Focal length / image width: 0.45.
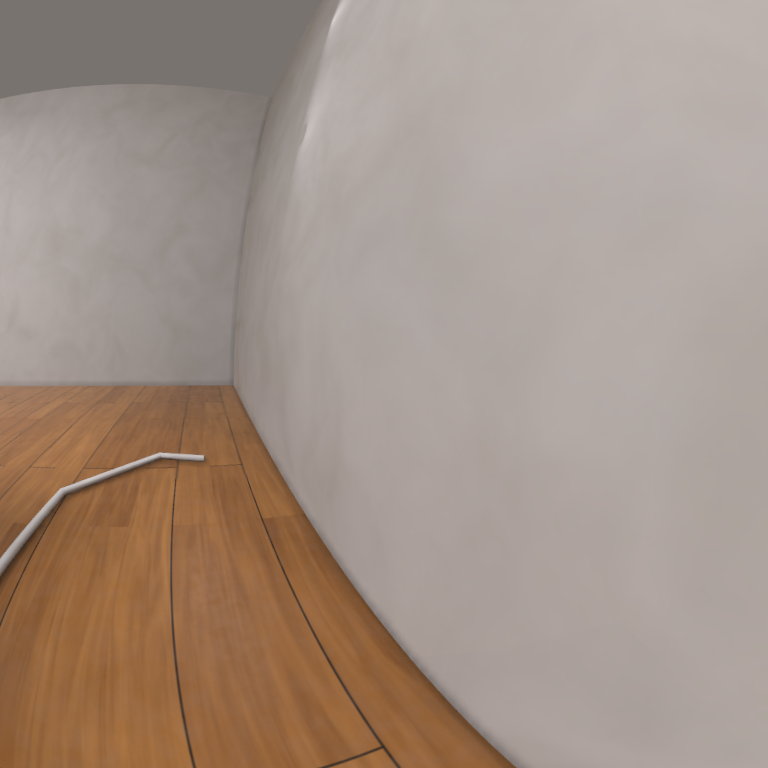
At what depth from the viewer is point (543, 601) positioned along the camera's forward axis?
29.6cm

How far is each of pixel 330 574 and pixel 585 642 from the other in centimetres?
64.3

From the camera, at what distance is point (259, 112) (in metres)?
2.582

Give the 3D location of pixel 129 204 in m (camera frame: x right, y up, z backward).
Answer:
(-2.263, 1.596, -2.221)

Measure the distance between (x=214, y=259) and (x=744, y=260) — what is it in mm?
3315

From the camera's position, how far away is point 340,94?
2.729 ft

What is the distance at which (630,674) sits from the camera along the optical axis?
0.187 metres

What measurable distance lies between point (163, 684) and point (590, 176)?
907 millimetres

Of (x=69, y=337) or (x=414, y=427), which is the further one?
(x=69, y=337)

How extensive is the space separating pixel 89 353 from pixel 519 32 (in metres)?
3.444

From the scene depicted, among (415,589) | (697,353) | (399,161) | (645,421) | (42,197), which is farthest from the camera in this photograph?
(42,197)

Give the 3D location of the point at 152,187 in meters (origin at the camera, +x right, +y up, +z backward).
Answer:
(-2.081, 1.766, -2.291)

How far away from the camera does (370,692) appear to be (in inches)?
16.72

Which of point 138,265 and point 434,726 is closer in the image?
point 434,726

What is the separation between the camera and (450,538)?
43.7cm

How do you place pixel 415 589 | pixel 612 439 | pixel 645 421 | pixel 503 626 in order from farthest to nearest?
pixel 415 589 → pixel 503 626 → pixel 612 439 → pixel 645 421

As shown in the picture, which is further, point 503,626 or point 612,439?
point 503,626

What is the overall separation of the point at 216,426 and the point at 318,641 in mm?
1518

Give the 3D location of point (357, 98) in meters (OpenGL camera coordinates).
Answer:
(-0.071, 0.770, -0.716)

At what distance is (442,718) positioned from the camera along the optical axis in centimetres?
37.0

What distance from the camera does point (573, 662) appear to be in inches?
9.66

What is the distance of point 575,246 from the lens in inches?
10.92

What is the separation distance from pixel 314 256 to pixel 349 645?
0.967 meters
